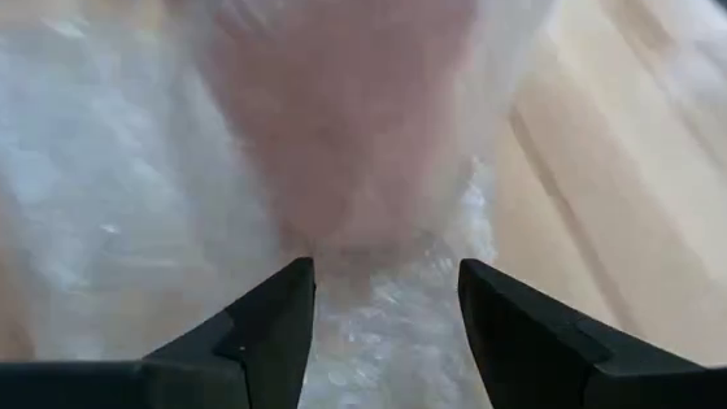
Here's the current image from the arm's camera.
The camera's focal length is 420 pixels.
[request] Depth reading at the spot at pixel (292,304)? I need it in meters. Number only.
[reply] 0.081
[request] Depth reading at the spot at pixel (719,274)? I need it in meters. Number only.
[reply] 0.171
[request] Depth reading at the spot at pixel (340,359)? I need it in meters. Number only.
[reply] 0.158
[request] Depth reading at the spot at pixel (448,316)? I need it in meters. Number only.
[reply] 0.165
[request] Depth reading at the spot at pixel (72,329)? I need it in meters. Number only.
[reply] 0.170
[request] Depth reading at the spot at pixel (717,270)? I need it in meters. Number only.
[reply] 0.172
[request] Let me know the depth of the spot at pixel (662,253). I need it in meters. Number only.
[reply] 0.177
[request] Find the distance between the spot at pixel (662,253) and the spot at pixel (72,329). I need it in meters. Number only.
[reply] 0.249
